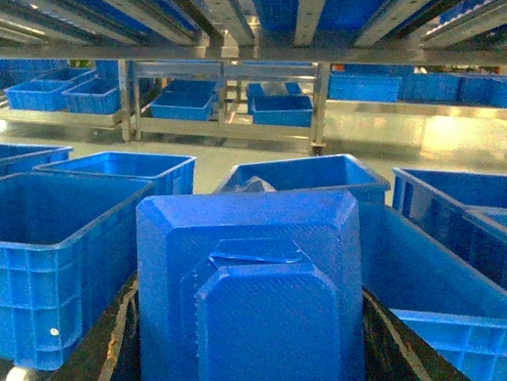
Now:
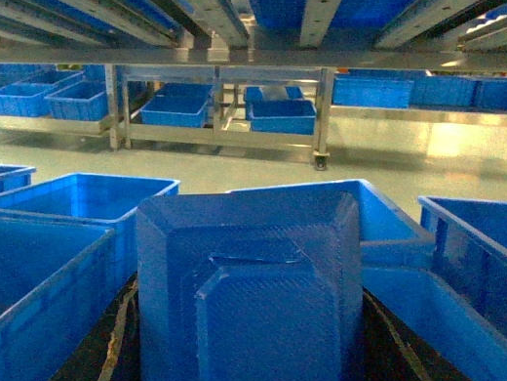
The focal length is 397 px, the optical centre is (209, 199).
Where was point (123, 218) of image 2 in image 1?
[159, 176]
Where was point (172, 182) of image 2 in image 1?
[189, 158]
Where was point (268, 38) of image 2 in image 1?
[269, 38]
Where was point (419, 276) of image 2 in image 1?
[378, 207]
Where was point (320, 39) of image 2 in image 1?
[311, 37]
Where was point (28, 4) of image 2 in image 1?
[90, 12]
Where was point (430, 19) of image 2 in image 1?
[387, 24]
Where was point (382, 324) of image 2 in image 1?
on the gripper
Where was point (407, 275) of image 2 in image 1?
[369, 207]
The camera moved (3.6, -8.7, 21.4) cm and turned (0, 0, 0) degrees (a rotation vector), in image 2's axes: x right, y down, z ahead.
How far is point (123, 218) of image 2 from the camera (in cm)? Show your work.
In image 1: (159, 176)
Lens distortion: small
With the camera's turn undone = (159, 176) rotated by (0, 0, 0) degrees = (159, 176)
Parallax in y = 176 − 218 = -42 px
Pixels from centre = 176 − 199 = -23 px
Depth = (focal length × move down − pixels from centre × move ahead) ÷ parallax = (397 × (-8.7) − (-23) × 21.4) ÷ (-42) = (-3453.9 − (-492.2)) ÷ (-42) = -2961.7 ÷ (-42) = 70.5 cm
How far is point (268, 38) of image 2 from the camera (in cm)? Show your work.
In image 1: (269, 38)
Lens distortion: small
With the camera's turn undone = (269, 38) rotated by (0, 0, 0) degrees = (269, 38)
Parallax in x = 269 − 268 = 1 px, too small to triangulate
Depth by eye ≈ 84.2 cm
